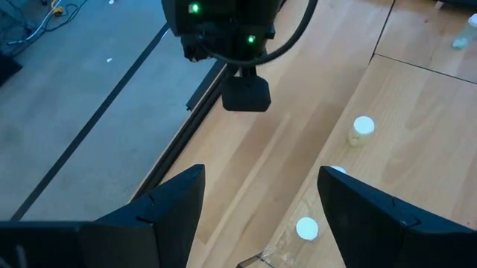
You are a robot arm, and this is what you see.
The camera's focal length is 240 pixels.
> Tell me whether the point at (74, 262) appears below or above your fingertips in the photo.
In the photo, the point at (74, 262) is below the fingertips.
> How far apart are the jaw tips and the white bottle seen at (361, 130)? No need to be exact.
270 millimetres, roughly.
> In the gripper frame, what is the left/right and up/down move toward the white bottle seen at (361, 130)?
Go 155 millimetres to the right and 50 millimetres down.
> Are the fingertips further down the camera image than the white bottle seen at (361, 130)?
Yes.
